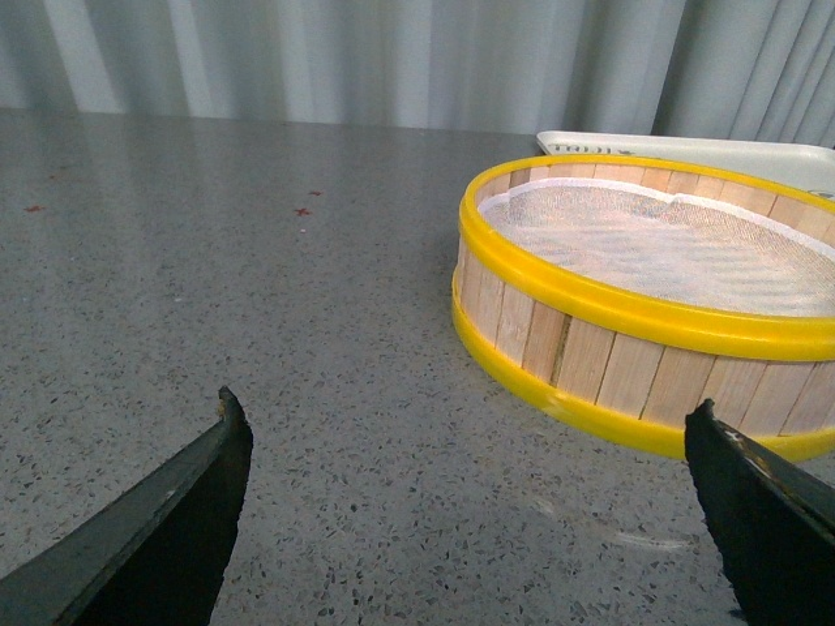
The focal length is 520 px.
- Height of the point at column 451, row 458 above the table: 0.0 inches
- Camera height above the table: 6.1 inches
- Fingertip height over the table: 3.3 inches
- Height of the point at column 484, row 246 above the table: 2.4 inches
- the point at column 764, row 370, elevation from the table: 1.9 inches
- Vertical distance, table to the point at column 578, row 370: 1.1 inches
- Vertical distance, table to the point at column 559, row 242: 1.2 inches
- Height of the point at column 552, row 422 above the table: 0.0 inches
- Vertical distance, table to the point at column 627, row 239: 1.1 inches
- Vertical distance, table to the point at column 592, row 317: 2.2 inches
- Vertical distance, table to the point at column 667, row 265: 1.1 inches
